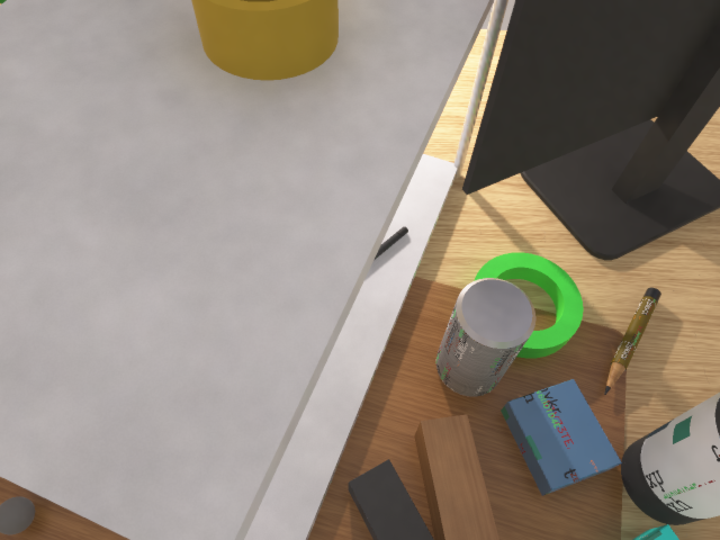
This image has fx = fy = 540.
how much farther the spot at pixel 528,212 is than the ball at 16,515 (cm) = 21.9
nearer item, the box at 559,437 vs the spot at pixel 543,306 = box at 559,437
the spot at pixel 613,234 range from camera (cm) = 63.2
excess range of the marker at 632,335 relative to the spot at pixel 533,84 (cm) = 13.2
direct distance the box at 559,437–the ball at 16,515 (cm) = 46.2
